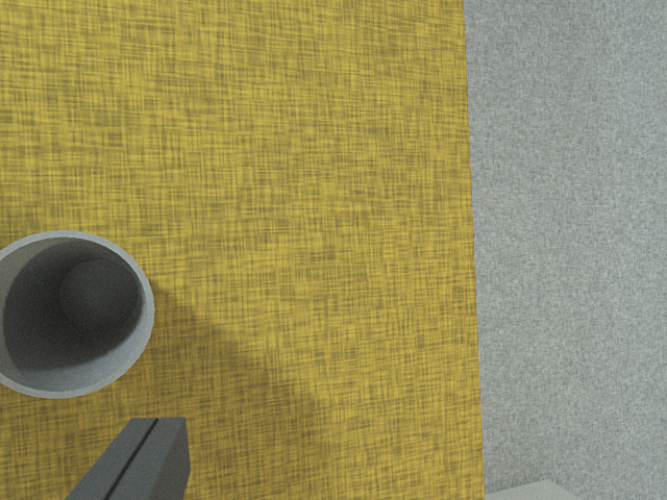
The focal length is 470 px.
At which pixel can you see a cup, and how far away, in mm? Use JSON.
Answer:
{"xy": [70, 314], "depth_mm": 295}

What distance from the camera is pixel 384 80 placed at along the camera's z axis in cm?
36.8

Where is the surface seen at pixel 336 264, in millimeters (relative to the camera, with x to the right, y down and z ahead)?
(2, 11, 355)

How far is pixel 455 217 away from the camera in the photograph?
0.39 m

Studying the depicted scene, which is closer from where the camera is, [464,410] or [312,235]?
[312,235]

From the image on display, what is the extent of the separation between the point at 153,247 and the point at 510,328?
136.0cm

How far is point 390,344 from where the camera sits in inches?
14.53

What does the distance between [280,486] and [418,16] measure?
0.37 meters

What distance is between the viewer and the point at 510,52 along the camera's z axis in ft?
4.85

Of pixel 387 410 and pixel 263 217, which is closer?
pixel 263 217

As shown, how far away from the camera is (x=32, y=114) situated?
0.962 feet

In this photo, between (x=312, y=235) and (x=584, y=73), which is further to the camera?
(x=584, y=73)

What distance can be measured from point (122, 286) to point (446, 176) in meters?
0.26

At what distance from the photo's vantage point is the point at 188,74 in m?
0.32

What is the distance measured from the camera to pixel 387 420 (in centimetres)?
36.8

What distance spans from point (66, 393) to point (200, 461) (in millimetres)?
146

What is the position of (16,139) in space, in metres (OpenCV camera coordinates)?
(-0.194, -0.068, 0.290)

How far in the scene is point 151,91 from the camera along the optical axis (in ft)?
1.03
